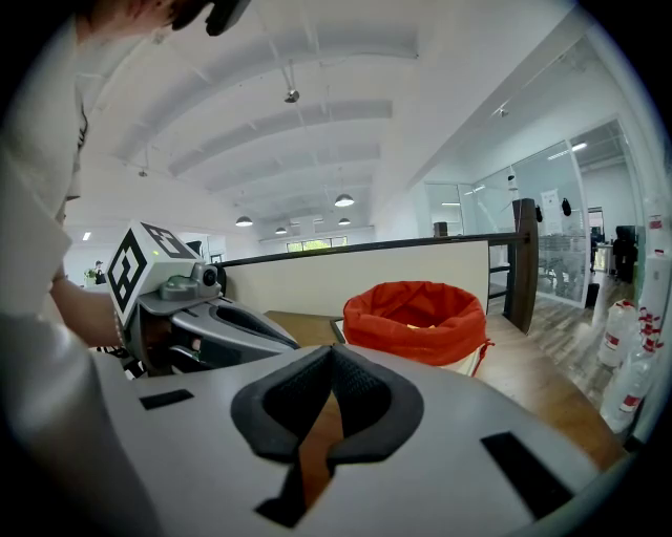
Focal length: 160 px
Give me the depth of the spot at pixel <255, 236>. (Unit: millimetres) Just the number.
5910
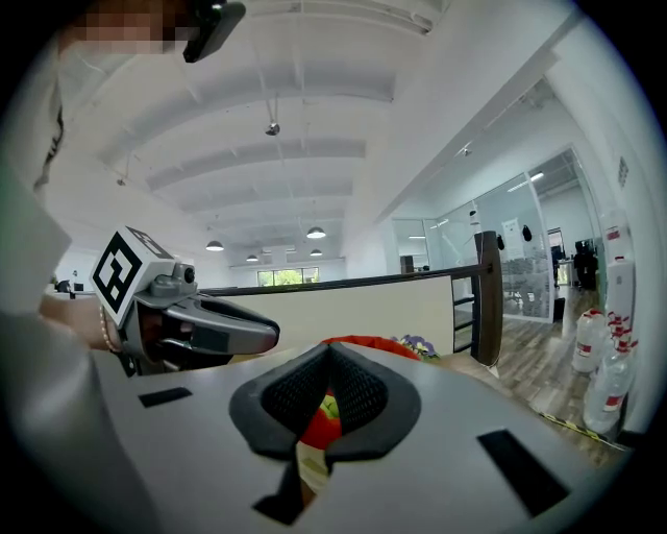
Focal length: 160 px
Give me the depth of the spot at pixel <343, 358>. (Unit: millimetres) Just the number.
89
